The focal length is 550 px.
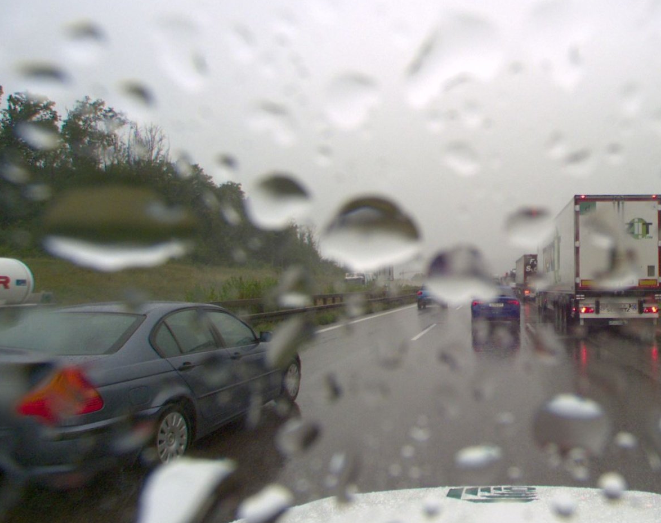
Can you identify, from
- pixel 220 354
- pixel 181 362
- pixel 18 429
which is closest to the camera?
pixel 18 429

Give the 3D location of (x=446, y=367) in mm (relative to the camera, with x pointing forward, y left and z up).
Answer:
(9528, -2108, -1875)

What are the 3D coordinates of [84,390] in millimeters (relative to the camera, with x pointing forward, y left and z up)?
(4078, 1479, -826)

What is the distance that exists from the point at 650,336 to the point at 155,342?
125 feet

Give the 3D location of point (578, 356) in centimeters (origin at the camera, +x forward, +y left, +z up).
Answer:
(1438, -711, -269)

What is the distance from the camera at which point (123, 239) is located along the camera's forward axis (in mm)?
83517

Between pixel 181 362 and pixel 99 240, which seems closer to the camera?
pixel 181 362

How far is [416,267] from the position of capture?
1658 inches

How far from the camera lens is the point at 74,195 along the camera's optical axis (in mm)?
89248

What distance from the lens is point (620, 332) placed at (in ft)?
116

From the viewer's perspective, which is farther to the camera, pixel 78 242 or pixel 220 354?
pixel 78 242

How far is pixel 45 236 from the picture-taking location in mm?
75520

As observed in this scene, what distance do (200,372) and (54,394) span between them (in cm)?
133

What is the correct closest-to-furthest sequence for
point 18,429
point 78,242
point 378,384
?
point 18,429
point 378,384
point 78,242

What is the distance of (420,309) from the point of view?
112 ft

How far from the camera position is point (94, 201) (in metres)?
84.9

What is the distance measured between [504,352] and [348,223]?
26133mm

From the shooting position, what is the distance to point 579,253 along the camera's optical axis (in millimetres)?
14535

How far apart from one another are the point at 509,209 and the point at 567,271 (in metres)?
30.1

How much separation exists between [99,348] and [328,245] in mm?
38663

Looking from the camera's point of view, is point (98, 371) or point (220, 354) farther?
point (220, 354)

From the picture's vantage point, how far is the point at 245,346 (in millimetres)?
6401

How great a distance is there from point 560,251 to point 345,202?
2834 cm
